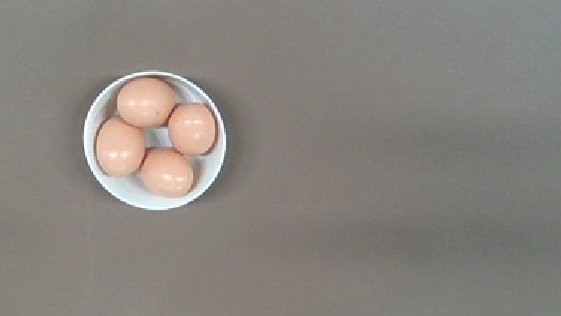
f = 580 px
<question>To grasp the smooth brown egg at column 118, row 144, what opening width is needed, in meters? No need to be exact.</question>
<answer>around 0.04 meters</answer>
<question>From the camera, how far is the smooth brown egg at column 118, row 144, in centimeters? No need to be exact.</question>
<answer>around 49 centimeters</answer>
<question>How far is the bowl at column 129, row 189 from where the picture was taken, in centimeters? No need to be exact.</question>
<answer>around 51 centimeters</answer>
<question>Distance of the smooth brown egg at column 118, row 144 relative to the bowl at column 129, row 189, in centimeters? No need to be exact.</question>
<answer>around 4 centimeters</answer>
